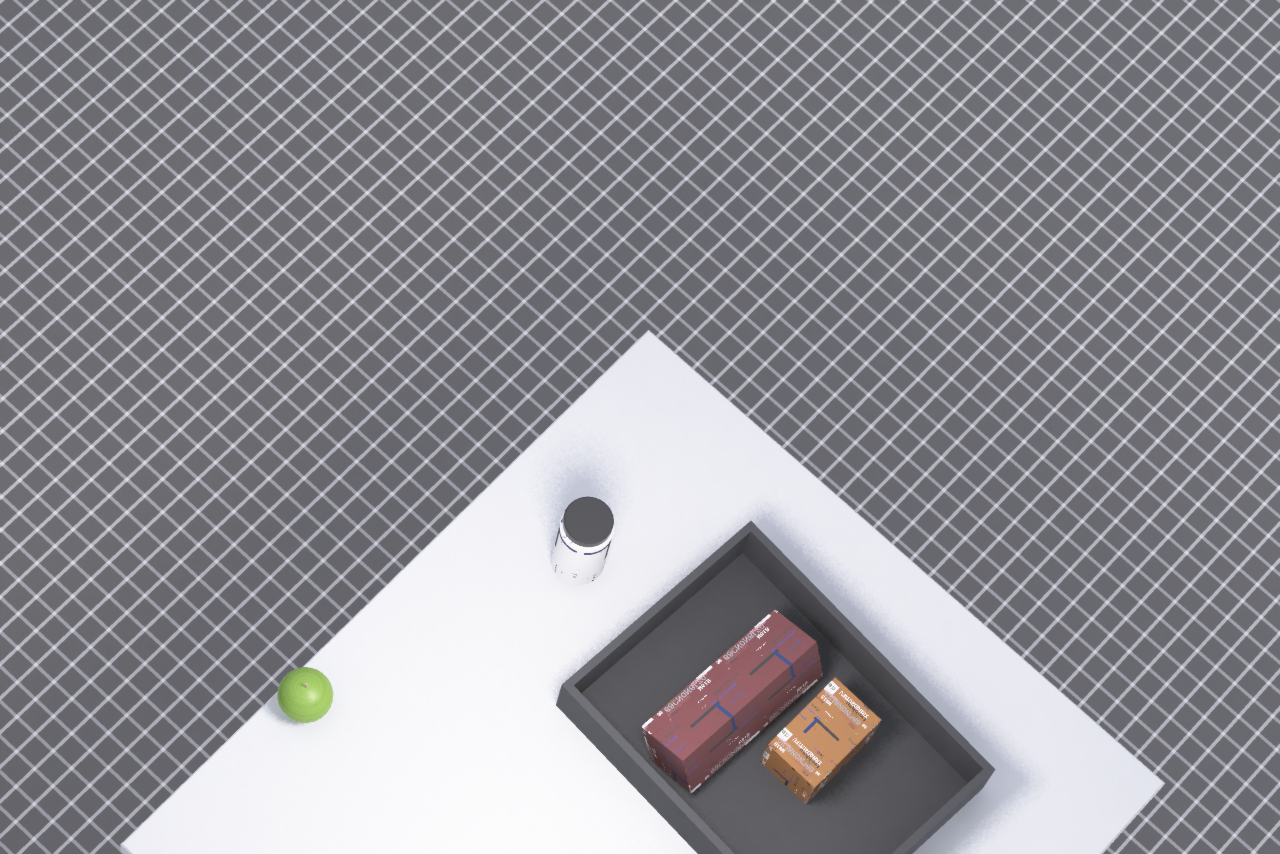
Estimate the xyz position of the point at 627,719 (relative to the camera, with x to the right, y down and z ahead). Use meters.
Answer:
(-0.014, 0.335, 4.352)

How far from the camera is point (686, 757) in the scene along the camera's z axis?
424.9 cm

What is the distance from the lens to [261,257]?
534.3 cm

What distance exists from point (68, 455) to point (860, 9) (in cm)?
134.4

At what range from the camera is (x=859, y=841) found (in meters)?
4.33

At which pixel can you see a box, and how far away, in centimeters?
(732, 700), 428.6 centimeters

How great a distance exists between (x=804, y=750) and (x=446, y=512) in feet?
3.51

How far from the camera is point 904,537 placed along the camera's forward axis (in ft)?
17.35

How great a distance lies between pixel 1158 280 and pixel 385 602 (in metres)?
1.57

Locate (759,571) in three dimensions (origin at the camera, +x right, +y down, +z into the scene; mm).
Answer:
(139, 169, 4438)

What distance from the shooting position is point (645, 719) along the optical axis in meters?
4.36

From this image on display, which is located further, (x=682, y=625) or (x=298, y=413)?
(x=298, y=413)

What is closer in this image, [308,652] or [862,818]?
[862,818]

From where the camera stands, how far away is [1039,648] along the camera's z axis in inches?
206.61

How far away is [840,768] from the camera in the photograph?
14.260ft

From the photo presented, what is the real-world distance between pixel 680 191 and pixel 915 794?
1.36m

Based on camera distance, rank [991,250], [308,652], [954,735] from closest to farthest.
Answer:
1. [954,735]
2. [308,652]
3. [991,250]

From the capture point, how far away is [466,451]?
5.27 m
